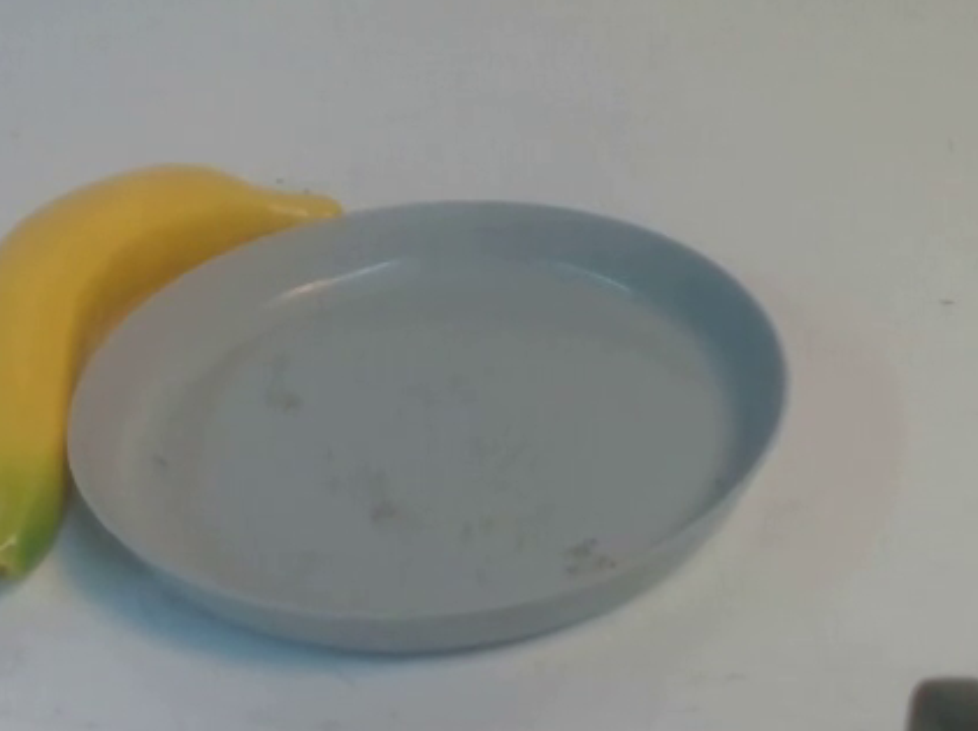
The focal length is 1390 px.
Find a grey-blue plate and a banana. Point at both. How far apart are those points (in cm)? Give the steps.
Grey-blue plate: pixel (437, 416), depth ≈ 37.4 cm
Banana: pixel (42, 335), depth ≈ 36.9 cm
Difference across the image ≈ 10.6 cm
Depth difference = 37.4 − 36.9 = 0.5 cm
Total distance = √(difference across the image² + depth difference²) = √(10.6² + 0.5²) = 10.6 cm
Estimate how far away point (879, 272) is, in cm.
42.4
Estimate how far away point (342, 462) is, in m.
0.361
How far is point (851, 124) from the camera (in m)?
0.503
